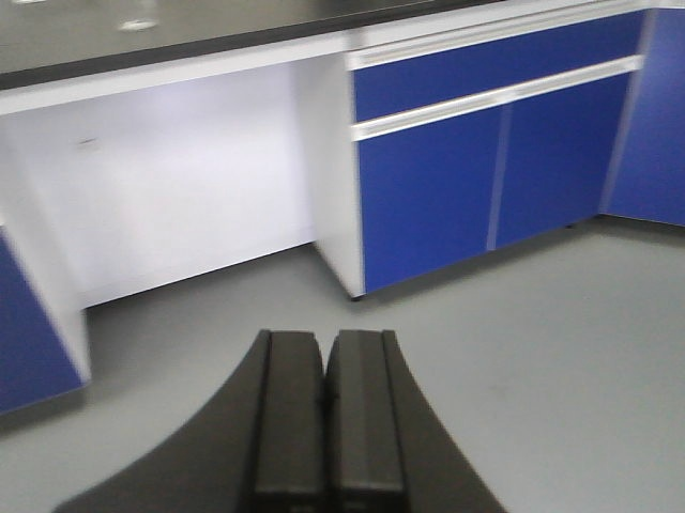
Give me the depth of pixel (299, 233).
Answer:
~1633 mm
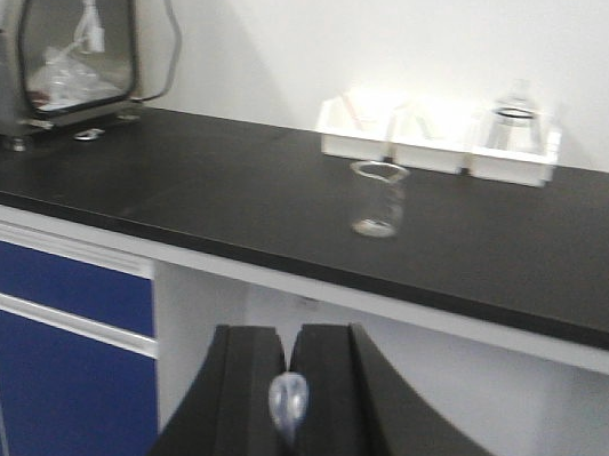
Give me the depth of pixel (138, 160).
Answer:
~1112 mm
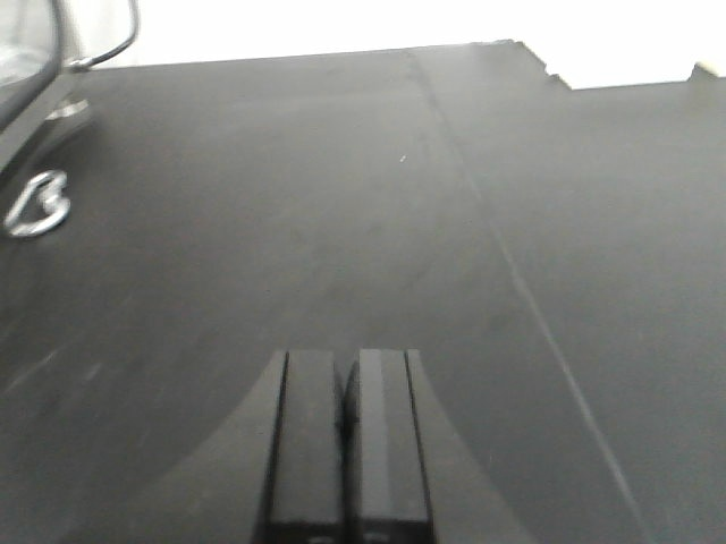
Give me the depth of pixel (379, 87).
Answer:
~667 mm
